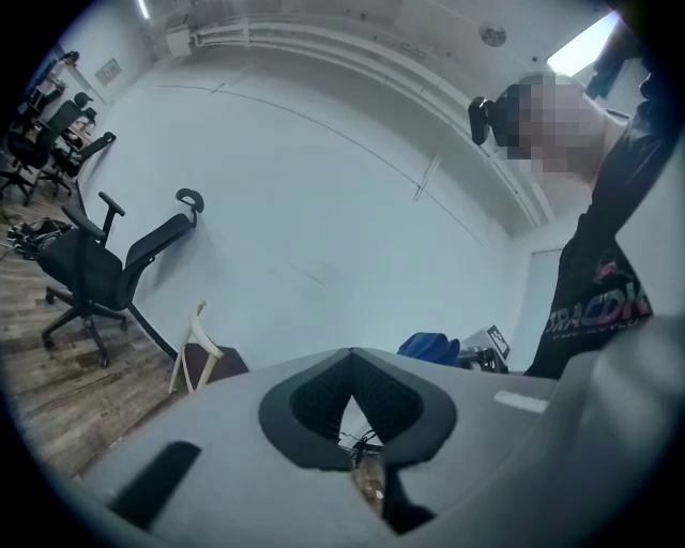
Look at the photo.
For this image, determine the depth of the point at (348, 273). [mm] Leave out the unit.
1033

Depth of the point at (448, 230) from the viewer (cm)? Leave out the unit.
122.9

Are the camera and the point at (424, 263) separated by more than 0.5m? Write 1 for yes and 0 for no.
1

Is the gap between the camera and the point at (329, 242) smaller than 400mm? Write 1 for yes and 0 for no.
0

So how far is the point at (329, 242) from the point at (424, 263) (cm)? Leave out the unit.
72.2

